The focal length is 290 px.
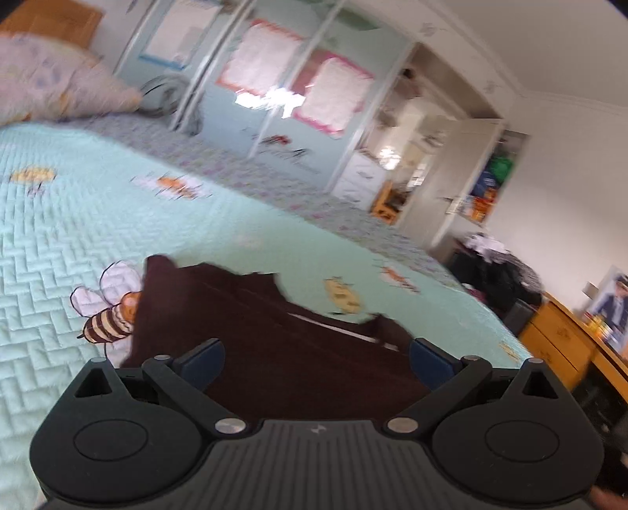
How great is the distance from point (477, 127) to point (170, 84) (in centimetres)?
319.4

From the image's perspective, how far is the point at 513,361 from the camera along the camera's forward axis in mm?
659

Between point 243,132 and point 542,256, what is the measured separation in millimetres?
2715

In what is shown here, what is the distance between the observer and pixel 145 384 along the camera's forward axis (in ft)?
0.258

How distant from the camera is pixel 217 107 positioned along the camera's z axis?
80.92 inches

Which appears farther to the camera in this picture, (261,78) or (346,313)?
(261,78)

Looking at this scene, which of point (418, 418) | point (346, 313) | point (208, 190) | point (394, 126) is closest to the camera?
point (418, 418)

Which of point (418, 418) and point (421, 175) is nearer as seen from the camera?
point (418, 418)

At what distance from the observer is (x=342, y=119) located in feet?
7.519

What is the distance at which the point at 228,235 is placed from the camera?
1.556 ft

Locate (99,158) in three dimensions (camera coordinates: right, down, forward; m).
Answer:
(-0.465, -0.243, 0.474)

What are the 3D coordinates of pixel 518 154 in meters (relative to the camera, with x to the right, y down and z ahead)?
(2.139, -1.231, 2.381)

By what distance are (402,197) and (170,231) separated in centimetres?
319.2

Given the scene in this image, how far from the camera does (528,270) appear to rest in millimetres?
1724

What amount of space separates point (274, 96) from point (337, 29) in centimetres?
83.6

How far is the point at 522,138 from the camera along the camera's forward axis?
2355 mm

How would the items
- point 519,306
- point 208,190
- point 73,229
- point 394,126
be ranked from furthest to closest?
point 394,126 > point 519,306 > point 208,190 > point 73,229

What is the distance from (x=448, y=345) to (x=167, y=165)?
78.2 centimetres

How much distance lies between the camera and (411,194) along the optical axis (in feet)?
10.610

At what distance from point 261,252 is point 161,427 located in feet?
1.433

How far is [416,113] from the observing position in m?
2.927

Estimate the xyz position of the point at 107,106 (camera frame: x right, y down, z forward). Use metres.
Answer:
(-0.855, -0.682, 0.842)
